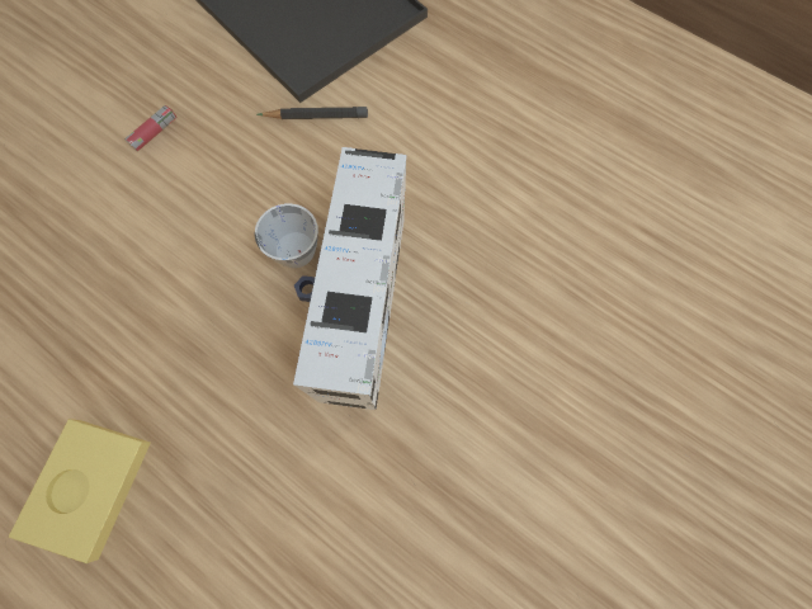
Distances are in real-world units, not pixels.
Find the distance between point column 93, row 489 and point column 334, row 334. 217 mm
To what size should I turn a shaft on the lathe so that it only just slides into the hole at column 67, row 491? 30 mm
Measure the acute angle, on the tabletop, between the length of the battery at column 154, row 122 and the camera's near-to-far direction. 34°
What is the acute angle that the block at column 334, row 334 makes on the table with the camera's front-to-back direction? 3°
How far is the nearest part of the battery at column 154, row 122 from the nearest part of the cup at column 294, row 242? 157 mm
